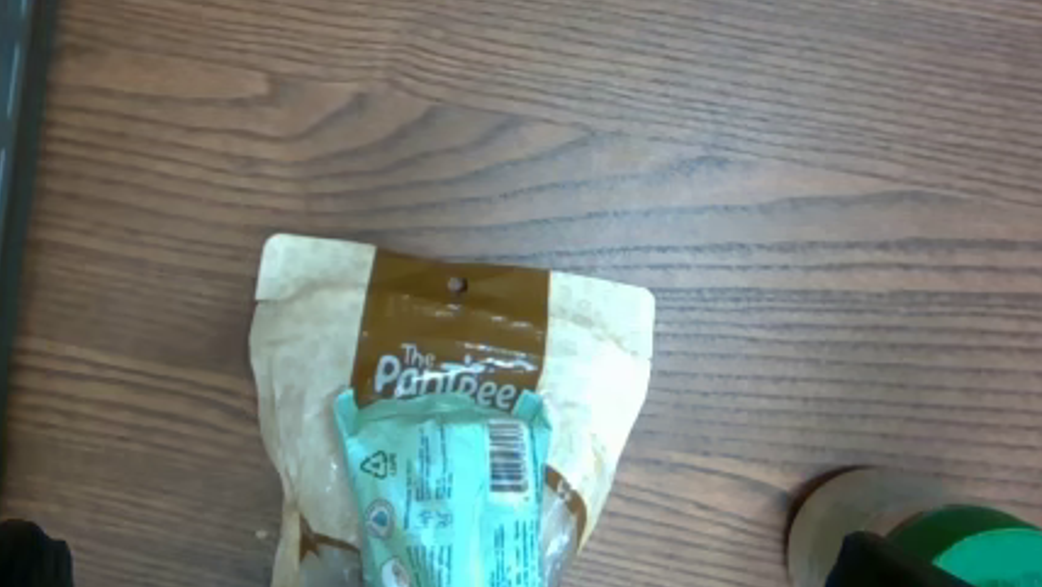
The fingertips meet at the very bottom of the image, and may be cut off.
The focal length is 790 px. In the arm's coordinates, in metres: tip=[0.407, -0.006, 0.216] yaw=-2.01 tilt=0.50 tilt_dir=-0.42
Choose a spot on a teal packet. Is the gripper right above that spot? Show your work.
Teal packet: at (444, 454)
Spot straight below the gripper: (439, 407)
Gap right in the picture ≈ 0.001 m
Gap up in the picture ≈ -0.015 m
Picture right, in the arm's axes = (cos(yaw), sin(yaw)) = (cos(-2.01), sin(-2.01)) = (-0.425, -0.905)
Picture up, in the arm's axes = (-sin(yaw), cos(yaw)) = (0.905, -0.425)
Move = gap right * picture right + gap up * picture up = 0.001 * (-0.425, -0.905) + (-0.015) * (0.905, -0.425) = (-0.014, 0.005) m
New position = tip + move = (0.407, -0.006) + (-0.014, 0.005) = (0.393, -0.001) m
Length of the move = sqrt((-0.014)^2 + 0.005^2) = 0.015 m
Lined up (within 0.02 m)? 0.015 < 0.02, so yes
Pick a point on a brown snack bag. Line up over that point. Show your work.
Brown snack bag: at (390, 325)
Spot straight below the gripper: (439, 407)
Gap right in the picture ≈ -0.019 m
Gap up in the picture ≈ 0.028 m
Picture right, in the arm's axes = (cos(yaw), sin(yaw)) = (cos(-2.01), sin(-2.01)) = (-0.425, -0.905)
Picture up, in the arm's axes = (-sin(yaw), cos(yaw)) = (0.905, -0.425)
Move = gap right * picture right + gap up * picture up = -0.019 * (-0.425, -0.905) + 0.028 * (0.905, -0.425) = (0.033, 0.005) m
New position = tip + move = (0.407, -0.006) + (0.033, 0.005) = (0.440, -0.001) m
Length of the move = sqrt(0.033^2 + 0.005^2) = 0.033 m
Already lined up (within 0.02 m)? 0.033 >= 0.02, so no
